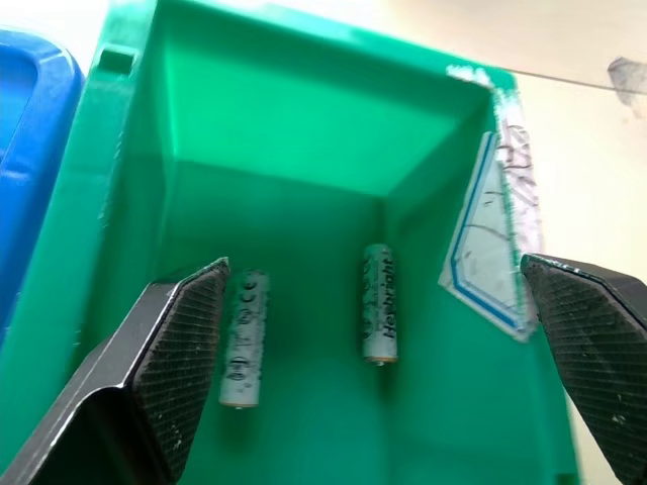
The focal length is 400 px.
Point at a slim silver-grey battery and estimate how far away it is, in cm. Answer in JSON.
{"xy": [378, 278], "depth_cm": 17.9}
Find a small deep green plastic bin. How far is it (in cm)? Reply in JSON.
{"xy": [248, 174], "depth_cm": 18.5}
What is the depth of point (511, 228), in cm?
12.0
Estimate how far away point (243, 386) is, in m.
0.143
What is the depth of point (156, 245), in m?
0.142
